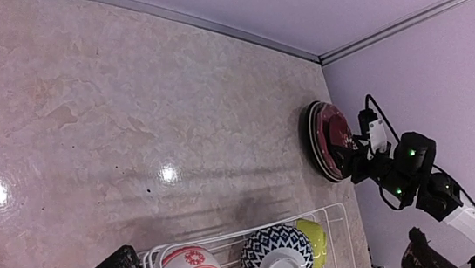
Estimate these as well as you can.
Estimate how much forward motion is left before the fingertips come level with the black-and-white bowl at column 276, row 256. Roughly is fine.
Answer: about 21 cm
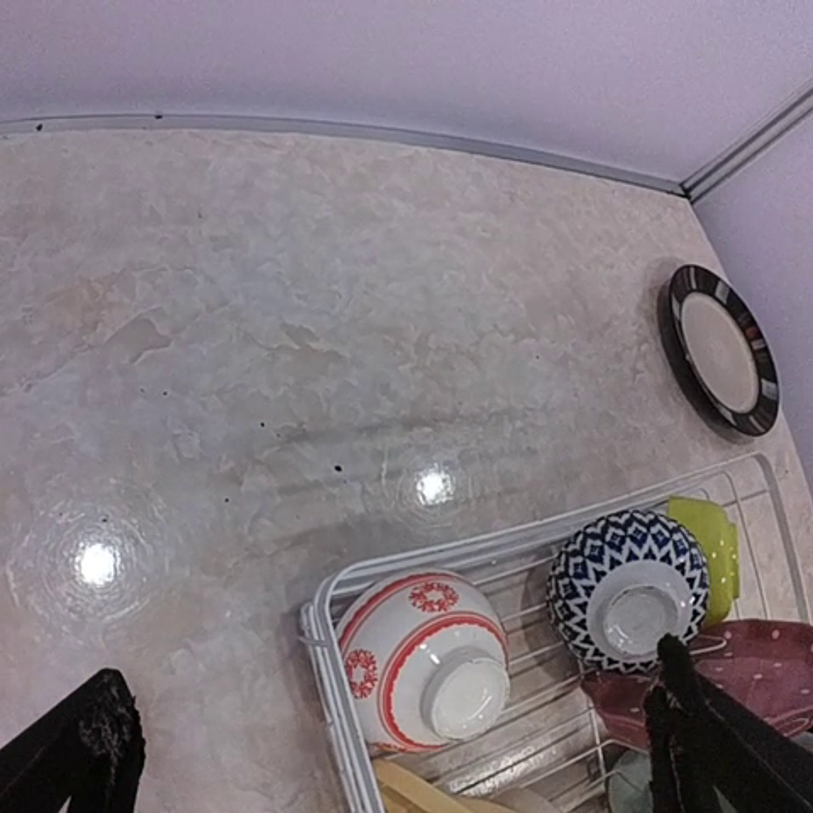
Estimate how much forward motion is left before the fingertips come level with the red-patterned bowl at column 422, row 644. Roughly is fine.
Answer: about 14 cm
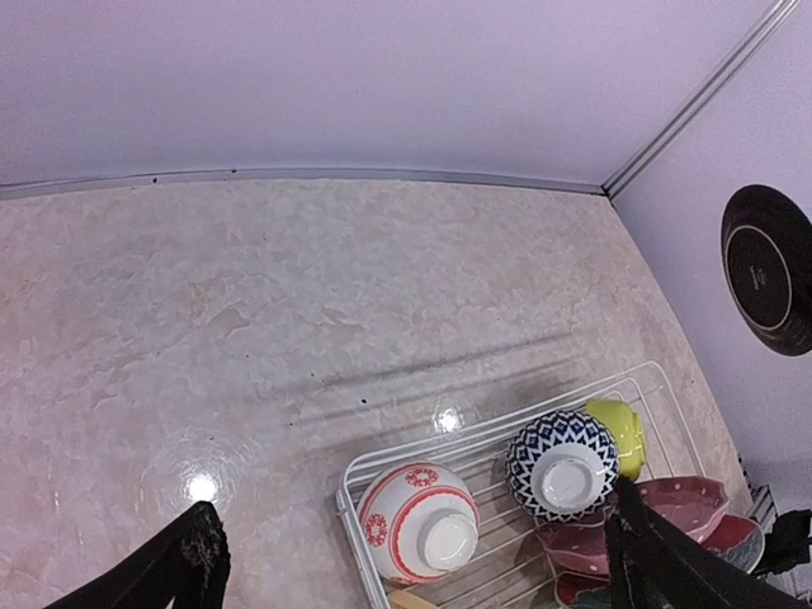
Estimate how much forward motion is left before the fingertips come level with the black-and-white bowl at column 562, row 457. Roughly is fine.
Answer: about 21 cm
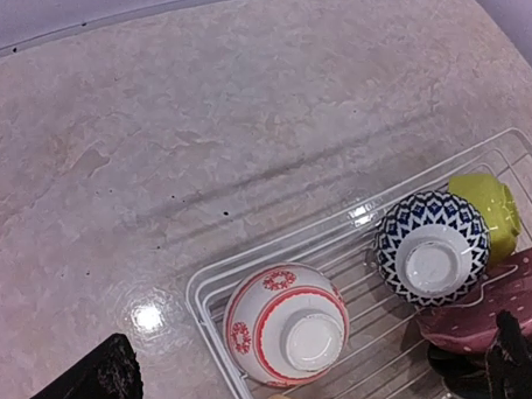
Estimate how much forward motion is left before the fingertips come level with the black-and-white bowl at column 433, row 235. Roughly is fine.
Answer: about 21 cm
